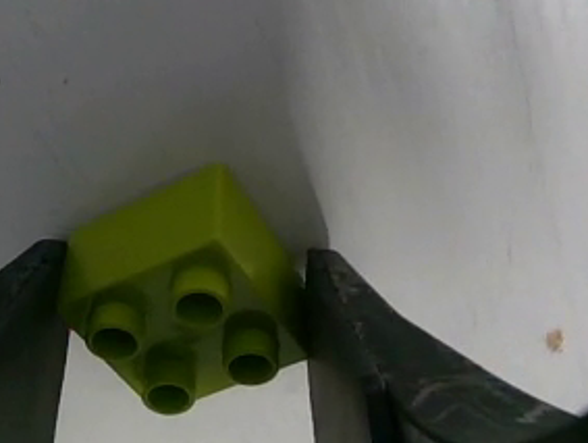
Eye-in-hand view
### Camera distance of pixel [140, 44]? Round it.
That's 5 inches.

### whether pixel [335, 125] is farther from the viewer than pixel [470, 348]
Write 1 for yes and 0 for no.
0

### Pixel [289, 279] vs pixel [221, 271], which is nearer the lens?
Going with pixel [221, 271].

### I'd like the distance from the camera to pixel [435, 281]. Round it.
6 inches.

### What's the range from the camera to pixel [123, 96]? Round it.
It's roughly 5 inches from the lens.

